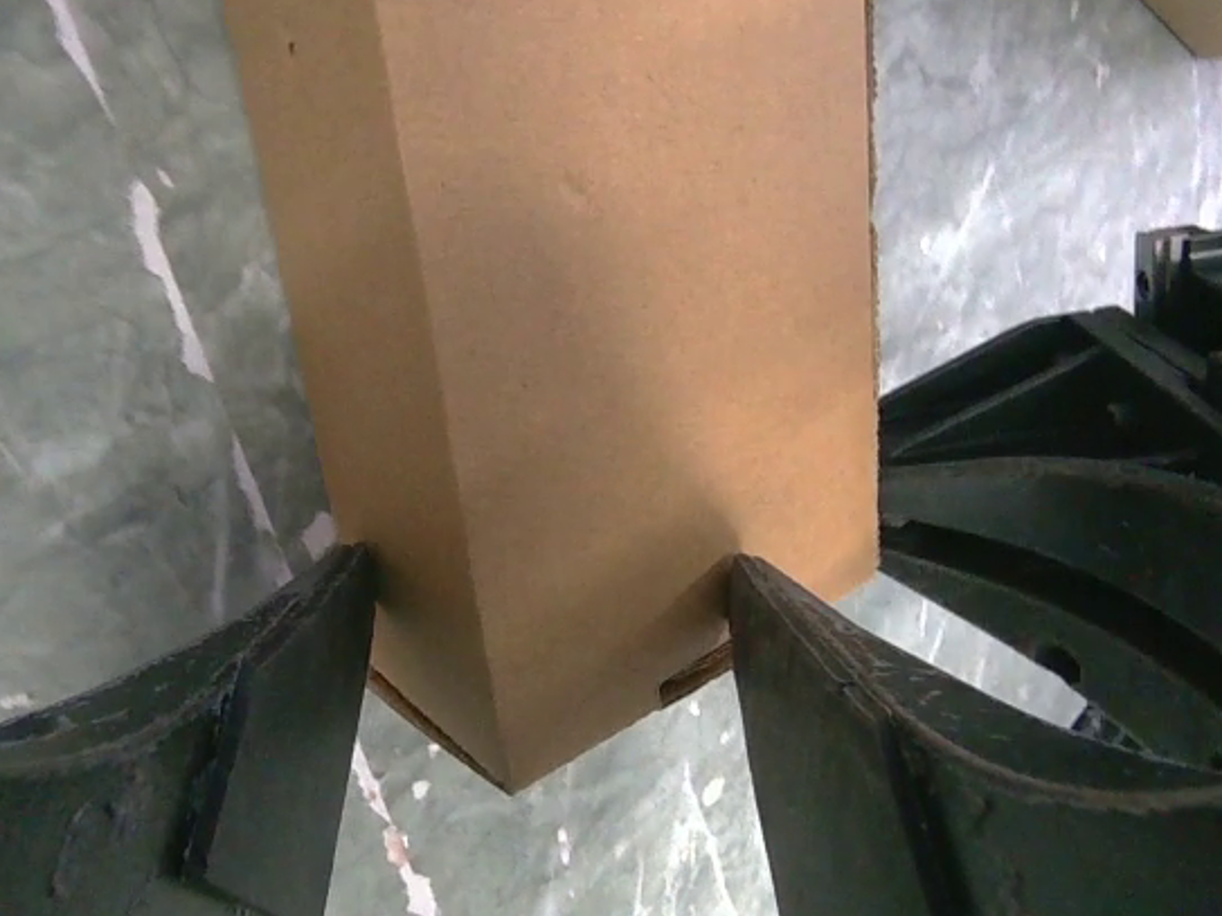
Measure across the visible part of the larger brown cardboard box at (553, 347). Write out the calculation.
Real size: about 9.9 cm
Edges: (299, 354), (873, 340)
Size in the image = sqrt((873 - 299)^2 + (354 - 340)^2) = 574 px
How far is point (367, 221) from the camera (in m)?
0.11
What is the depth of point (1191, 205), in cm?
40.3
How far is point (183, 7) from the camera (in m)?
0.13
